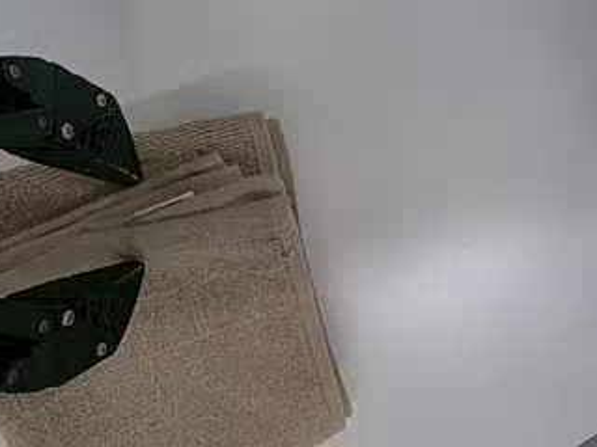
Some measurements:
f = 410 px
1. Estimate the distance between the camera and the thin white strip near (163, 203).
Somewhere near 18.6 cm.
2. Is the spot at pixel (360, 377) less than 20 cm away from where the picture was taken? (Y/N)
N.
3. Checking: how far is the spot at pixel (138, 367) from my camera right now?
Somewhere near 20.7 cm.
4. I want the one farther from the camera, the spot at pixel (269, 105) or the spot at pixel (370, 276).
The spot at pixel (370, 276) lies farther out.
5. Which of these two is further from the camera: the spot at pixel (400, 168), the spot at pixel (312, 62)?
The spot at pixel (400, 168) lies farther out.
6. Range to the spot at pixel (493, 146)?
Close to 28.2 cm.
